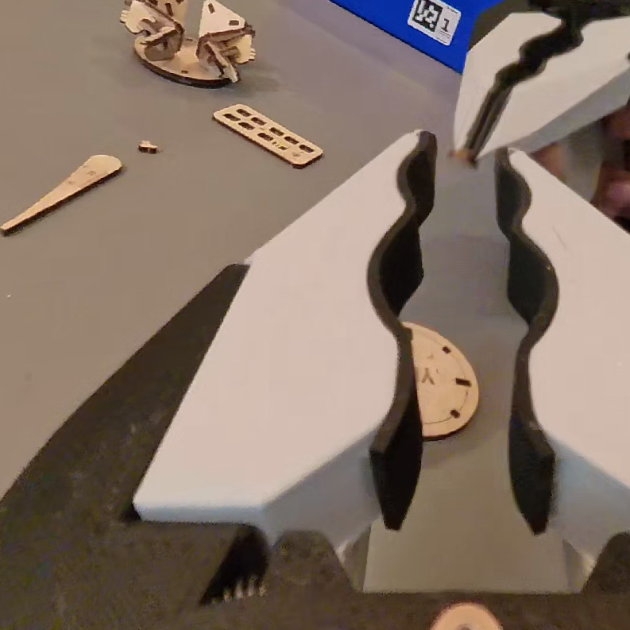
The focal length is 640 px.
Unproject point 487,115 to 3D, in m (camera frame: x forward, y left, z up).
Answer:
(0.177, -0.050, 0.059)

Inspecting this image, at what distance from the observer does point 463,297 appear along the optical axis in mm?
282

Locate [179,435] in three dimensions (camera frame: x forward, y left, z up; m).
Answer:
(0.080, 0.013, -0.012)

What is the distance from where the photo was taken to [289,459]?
0.244ft

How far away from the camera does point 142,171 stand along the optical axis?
28.8 centimetres

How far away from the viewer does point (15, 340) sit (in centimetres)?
21.7

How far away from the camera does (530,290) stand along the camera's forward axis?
0.10 metres

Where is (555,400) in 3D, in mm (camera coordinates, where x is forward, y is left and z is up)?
(73, -28, -10)

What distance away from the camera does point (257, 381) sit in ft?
0.27

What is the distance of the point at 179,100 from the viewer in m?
0.34

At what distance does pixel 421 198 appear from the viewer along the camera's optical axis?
0.11 m

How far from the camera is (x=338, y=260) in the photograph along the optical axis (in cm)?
9.9
